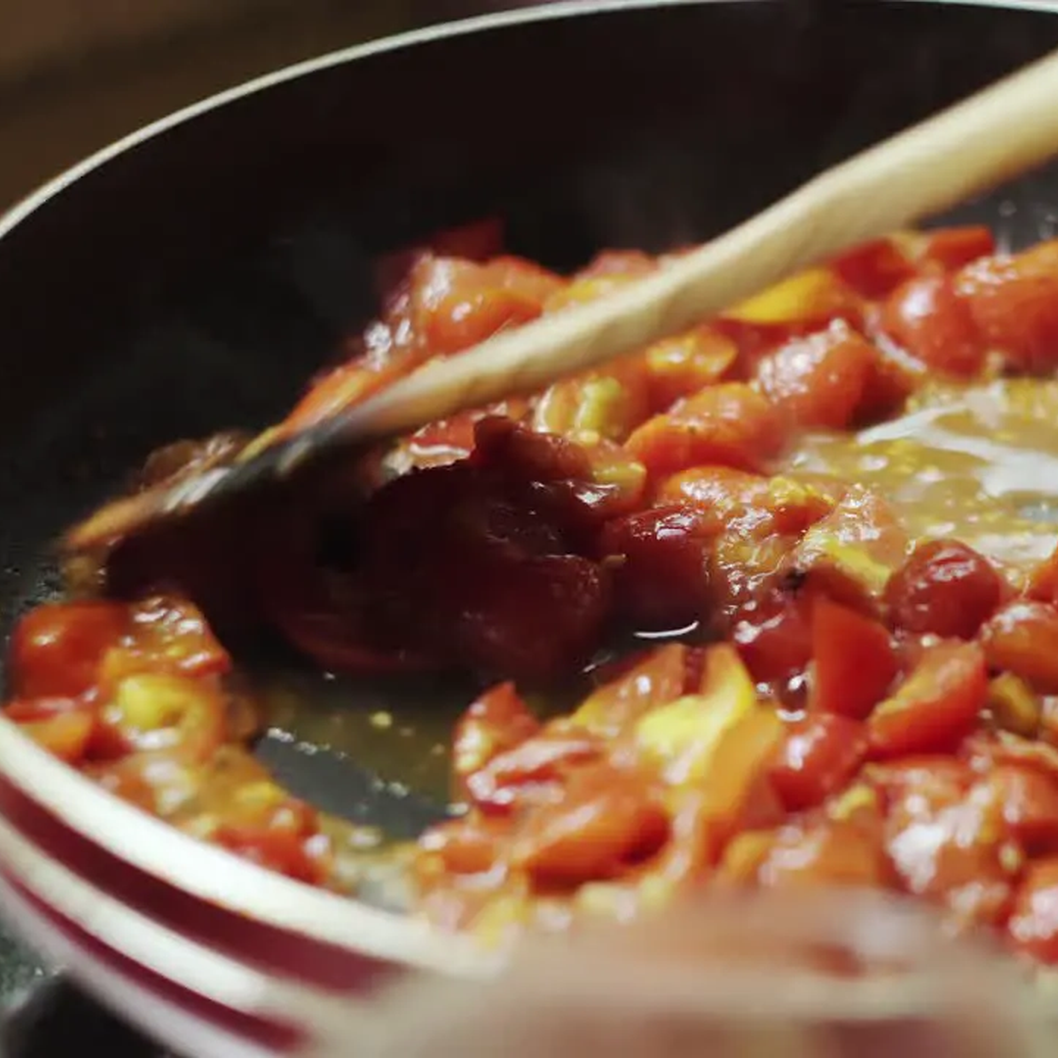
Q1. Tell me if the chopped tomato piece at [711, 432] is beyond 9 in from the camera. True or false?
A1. True

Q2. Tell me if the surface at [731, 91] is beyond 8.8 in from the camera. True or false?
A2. True

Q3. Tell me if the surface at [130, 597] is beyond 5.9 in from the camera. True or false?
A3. True

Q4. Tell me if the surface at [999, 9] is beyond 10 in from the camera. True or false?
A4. True

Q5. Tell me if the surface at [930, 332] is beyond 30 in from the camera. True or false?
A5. False

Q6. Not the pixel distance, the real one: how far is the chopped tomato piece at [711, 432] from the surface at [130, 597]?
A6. 0.083 m

